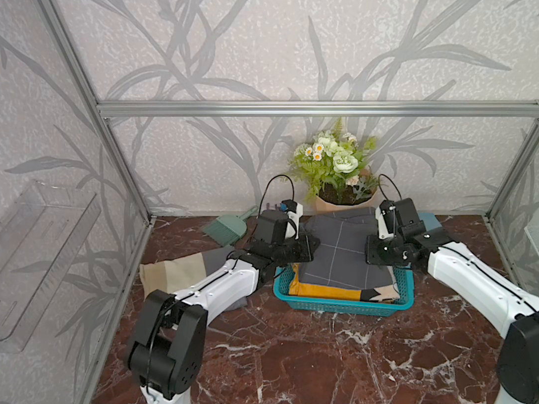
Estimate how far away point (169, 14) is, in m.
0.811
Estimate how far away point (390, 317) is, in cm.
98.7
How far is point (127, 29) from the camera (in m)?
0.834
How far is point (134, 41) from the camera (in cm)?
85.0
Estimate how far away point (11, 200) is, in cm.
71.4
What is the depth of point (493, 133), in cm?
105.1
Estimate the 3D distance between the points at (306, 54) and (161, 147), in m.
0.500
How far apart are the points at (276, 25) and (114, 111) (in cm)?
47.6
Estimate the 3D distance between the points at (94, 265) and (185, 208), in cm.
36.0
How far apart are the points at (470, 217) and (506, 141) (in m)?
0.272
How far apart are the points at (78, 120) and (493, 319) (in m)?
1.023
